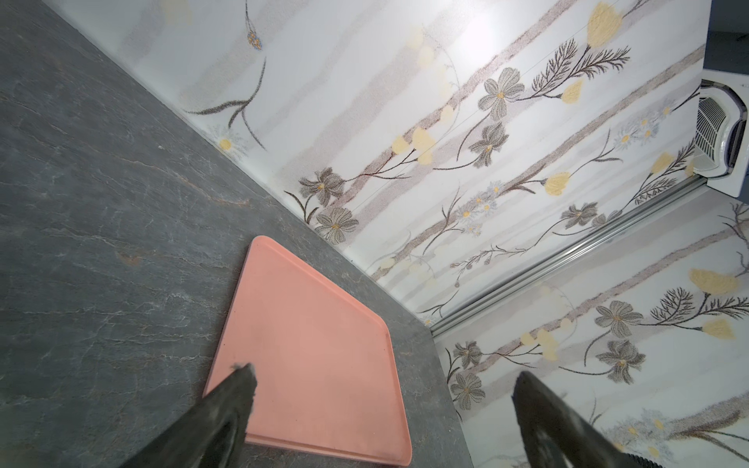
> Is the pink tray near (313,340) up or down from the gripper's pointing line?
down
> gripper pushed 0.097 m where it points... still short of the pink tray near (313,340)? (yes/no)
yes
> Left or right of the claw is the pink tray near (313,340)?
left
